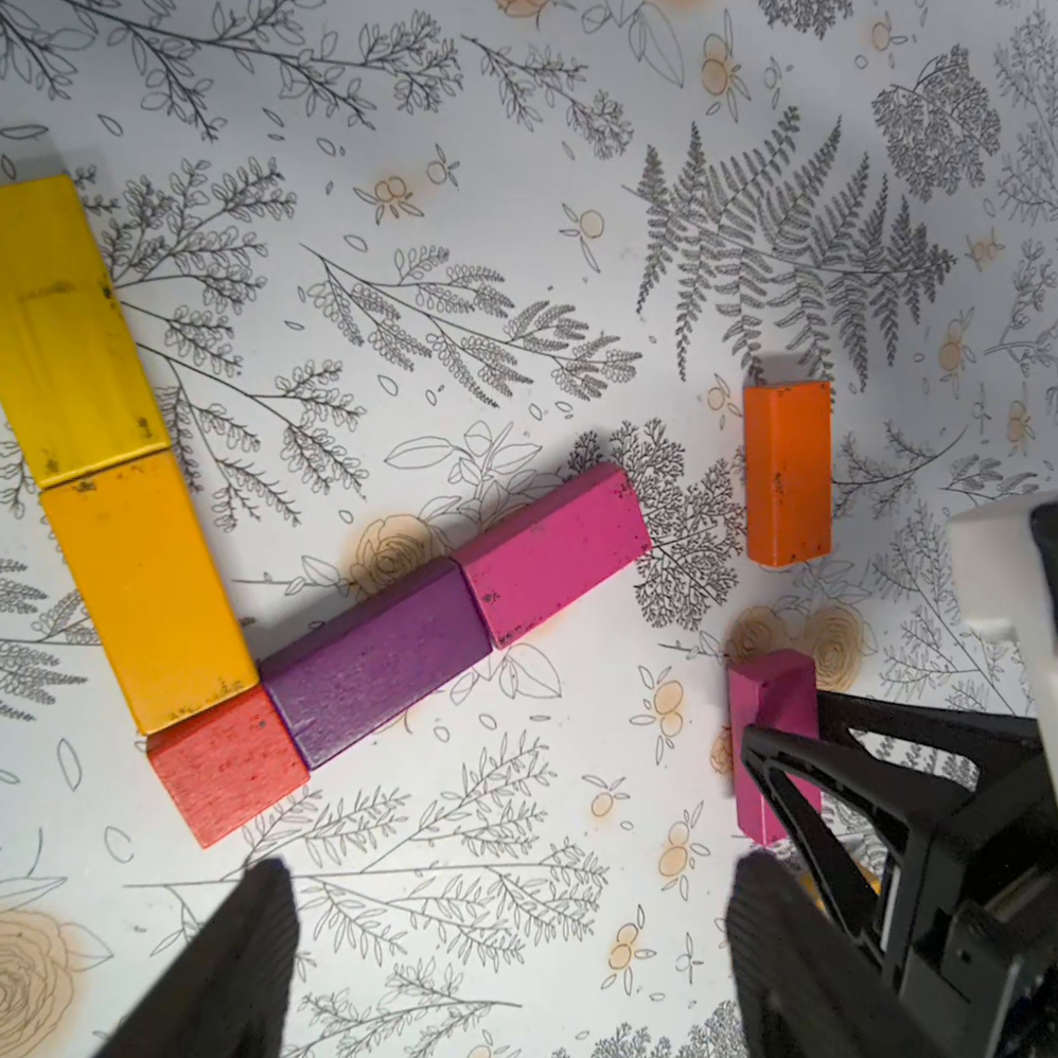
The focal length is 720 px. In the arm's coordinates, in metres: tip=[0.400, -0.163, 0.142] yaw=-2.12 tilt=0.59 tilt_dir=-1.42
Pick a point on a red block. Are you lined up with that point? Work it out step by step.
Red block: pixel (227, 763)
Going straight down, the gripper lands at: (320, 649)
Gap right in the image ≈ -0.025 m
Gap up in the image ≈ -0.025 m
Image right, in the arm's axes = (cos(yaw), sin(yaw)) = (cos(-2.12), sin(-2.12)) = (-0.522, -0.853)
Image up, in the arm's axes = (-sin(yaw), cos(yaw)) = (0.853, -0.522)
Move = gap right · image right + gap up · image up = -0.025 · (-0.522, -0.853) + (-0.025) · (0.853, -0.522) = (-0.008, 0.034) m
New position = tip + move = (0.400, -0.163) + (-0.008, 0.034) = (0.392, -0.129) m
Length of the move = √((-0.008)² + 0.034²) = 0.035 m
Lined up (within 0.02 m)? 0.035 ≥ 0.02, so no
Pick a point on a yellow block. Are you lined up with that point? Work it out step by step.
Yellow block: pixel (43, 321)
Going straight down, the gripper lands at: (320, 649)
Gap right in the image ≈ -0.058 m
Gap up in the image ≈ 0.077 m
Image right, in the arm's axes = (cos(yaw), sin(yaw)) = (cos(-2.12), sin(-2.12)) = (-0.522, -0.853)
Image up, in the arm's axes = (-sin(yaw), cos(yaw)) = (0.853, -0.522)
Move = gap right · image right + gap up · image up = -0.058 · (-0.522, -0.853) + 0.077 · (0.853, -0.522) = (0.096, 0.009) m
New position = tip + move = (0.400, -0.163) + (0.096, 0.009) = (0.496, -0.154) m
Length of the move = √(0.096² + 0.009²) = 0.096 m
Lined up (within 0.02 m)? 0.096 ≥ 0.02, so no
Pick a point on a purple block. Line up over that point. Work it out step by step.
Purple block: pixel (372, 662)
Going straight down, the gripper lands at: (320, 649)
Gap right in the image ≈ 0.014 m
Gap up in the image ≈ -0.006 m
Image right, in the arm's axes = (cos(yaw), sin(yaw)) = (cos(-2.12), sin(-2.12)) = (-0.522, -0.853)
Image up, in the arm's axes = (-sin(yaw), cos(yaw)) = (0.853, -0.522)
Move = gap right · image right + gap up · image up = 0.014 · (-0.522, -0.853) + (-0.006) · (0.853, -0.522) = (-0.012, -0.009) m
New position = tip + move = (0.400, -0.163) + (-0.012, -0.009) = (0.388, -0.172) m
Length of the move = √((-0.012)² + (-0.009)²) = 0.015 m
Lined up already (within 0.02 m)? 0.015 < 0.02, so yes
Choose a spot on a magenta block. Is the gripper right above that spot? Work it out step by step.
Magenta block: pixel (550, 553)
Going straight down, the gripper lands at: (320, 649)
Gap right in the image ≈ 0.069 m
Gap up in the image ≈ 0.018 m
Image right, in the arm's axes = (cos(yaw), sin(yaw)) = (cos(-2.12), sin(-2.12)) = (-0.522, -0.853)
Image up, in the arm's axes = (-sin(yaw), cos(yaw)) = (0.853, -0.522)
Move = gap right · image right + gap up · image up = 0.069 · (-0.522, -0.853) + 0.018 · (0.853, -0.522) = (-0.021, -0.068) m
New position = tip + move = (0.400, -0.163) + (-0.021, -0.068) = (0.379, -0.231) m
Length of the move = √((-0.021)² + (-0.068)²) = 0.071 m
Lined up (within 0.02 m)? 0.071 ≥ 0.02, so no
